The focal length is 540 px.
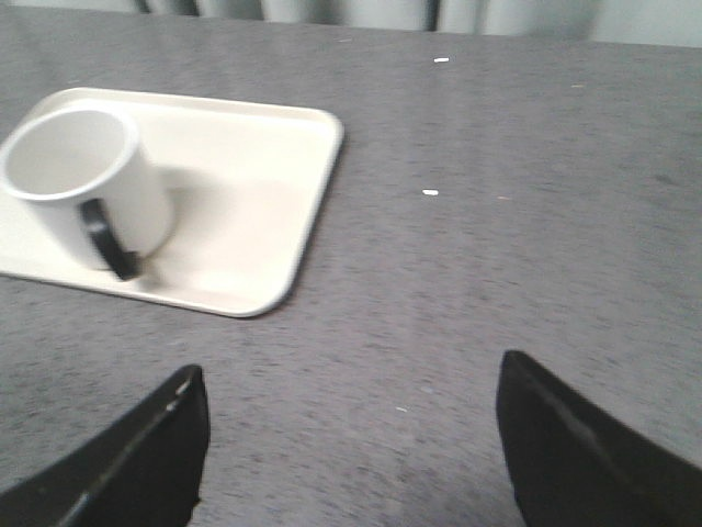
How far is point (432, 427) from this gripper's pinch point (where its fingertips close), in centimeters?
22.3

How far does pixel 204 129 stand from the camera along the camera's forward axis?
0.51m

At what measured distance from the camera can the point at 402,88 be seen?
522 millimetres

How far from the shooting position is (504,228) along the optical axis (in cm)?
40.8

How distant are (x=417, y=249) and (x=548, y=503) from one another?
0.32 meters

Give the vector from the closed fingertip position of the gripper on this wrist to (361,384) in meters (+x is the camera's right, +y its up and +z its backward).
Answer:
(0.006, -0.053, -0.226)

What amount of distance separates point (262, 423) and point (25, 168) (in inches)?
9.73

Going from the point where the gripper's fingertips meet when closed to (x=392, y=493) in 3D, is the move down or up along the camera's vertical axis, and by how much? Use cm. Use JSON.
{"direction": "down", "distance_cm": 10.3}

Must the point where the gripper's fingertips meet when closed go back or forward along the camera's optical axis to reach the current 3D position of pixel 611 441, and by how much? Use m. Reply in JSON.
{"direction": "back", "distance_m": 0.038}

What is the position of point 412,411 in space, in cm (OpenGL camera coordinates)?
(4.0, -9.7, -32.9)

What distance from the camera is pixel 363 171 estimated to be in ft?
1.50

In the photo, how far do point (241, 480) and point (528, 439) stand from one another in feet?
0.84

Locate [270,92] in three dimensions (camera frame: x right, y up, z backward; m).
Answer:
(-0.077, 0.156, -0.536)

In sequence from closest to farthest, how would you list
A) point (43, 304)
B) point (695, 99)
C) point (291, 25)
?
point (43, 304) → point (695, 99) → point (291, 25)

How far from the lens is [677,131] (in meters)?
0.45

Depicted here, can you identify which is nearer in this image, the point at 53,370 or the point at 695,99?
the point at 53,370

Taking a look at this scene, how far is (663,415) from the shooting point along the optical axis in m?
0.32

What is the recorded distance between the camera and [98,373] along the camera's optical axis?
0.36m

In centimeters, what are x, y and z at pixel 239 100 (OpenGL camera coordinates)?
(-10.6, 14.8, -53.3)

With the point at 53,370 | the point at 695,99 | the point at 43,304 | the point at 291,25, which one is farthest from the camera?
the point at 291,25

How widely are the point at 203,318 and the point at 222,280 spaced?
3.3cm

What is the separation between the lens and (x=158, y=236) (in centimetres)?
42.4

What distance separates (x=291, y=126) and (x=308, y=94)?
0.164 feet

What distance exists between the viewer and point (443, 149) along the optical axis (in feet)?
1.53

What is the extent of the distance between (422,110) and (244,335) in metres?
0.27

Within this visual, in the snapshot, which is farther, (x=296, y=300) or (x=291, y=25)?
(x=291, y=25)

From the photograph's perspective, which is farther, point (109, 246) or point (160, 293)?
point (160, 293)
